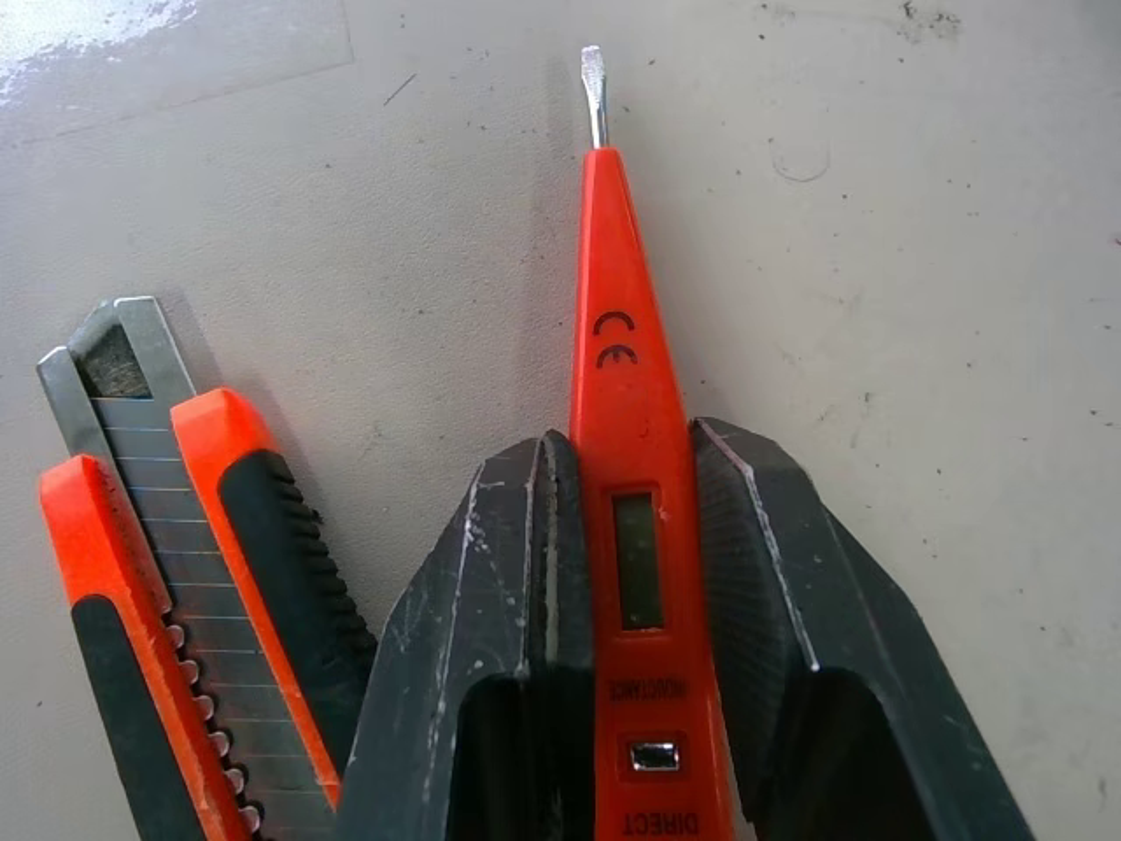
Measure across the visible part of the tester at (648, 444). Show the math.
Actual size ≈ 1.5 cm
Edge pixels: (576, 449), (691, 442)
Apparent size = √((691 − 576)² + (449 − 442)²) = 115 px
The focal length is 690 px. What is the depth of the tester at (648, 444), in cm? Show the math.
Depth = focal length × actual size ÷ apparent size = 690 × 1.5 ÷ 115 = 9.0 cm
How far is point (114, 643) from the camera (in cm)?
8.7
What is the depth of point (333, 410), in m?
0.102
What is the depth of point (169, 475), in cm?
9.4
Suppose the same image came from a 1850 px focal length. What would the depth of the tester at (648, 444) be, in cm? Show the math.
Depth = focal length × actual size ÷ apparent size = 1850 × 1.5 ÷ 115 = 24.1 cm
